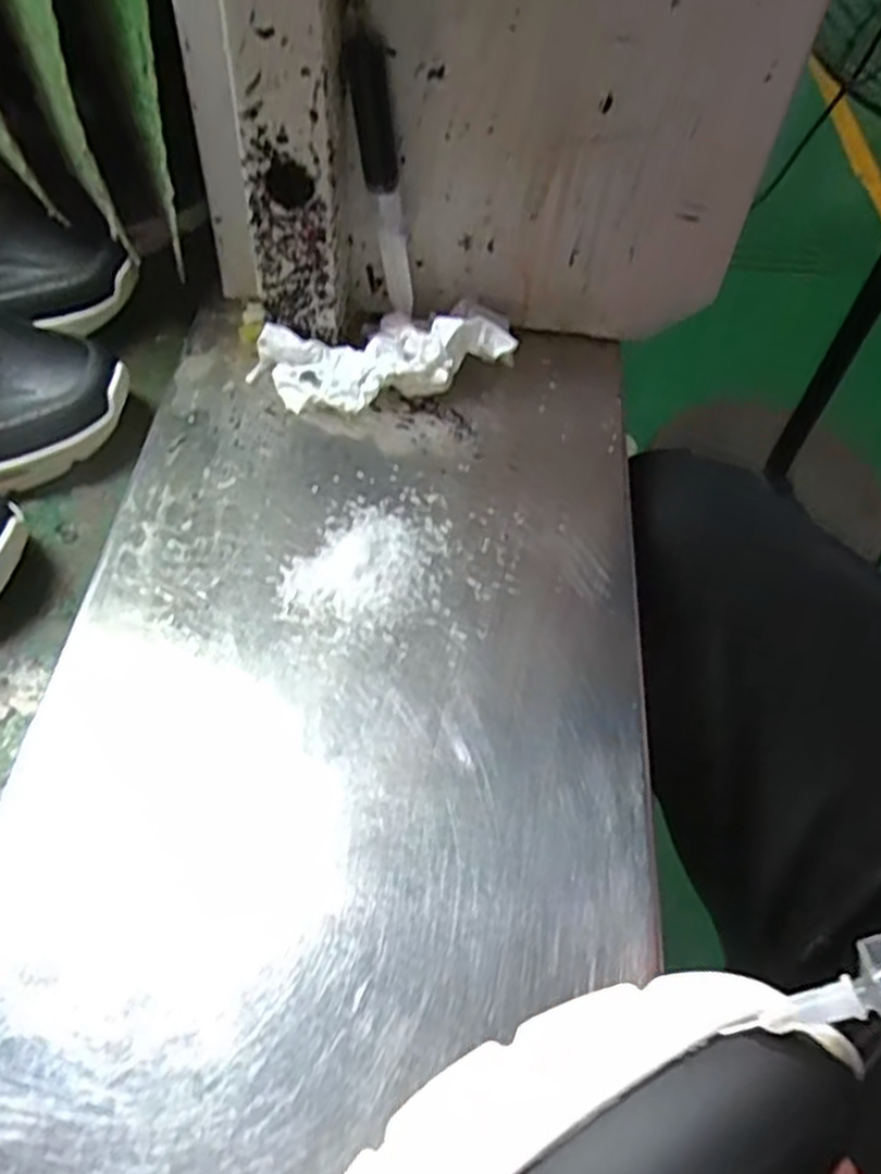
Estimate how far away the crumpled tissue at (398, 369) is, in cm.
41.6
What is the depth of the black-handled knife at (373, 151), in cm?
38.4
